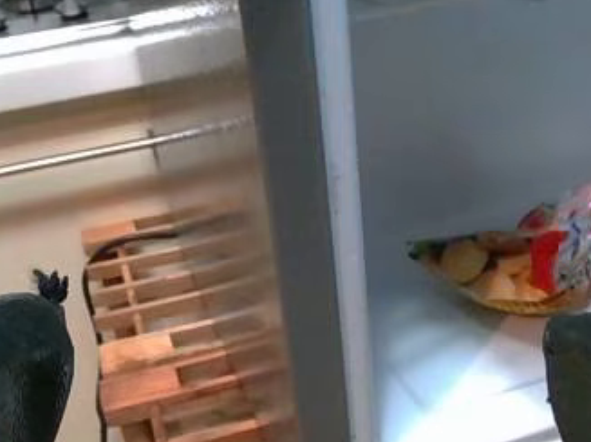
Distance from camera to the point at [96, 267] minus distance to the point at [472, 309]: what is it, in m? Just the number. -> 0.205
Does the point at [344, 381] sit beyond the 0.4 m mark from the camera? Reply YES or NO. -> NO
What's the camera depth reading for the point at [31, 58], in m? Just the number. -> 0.625
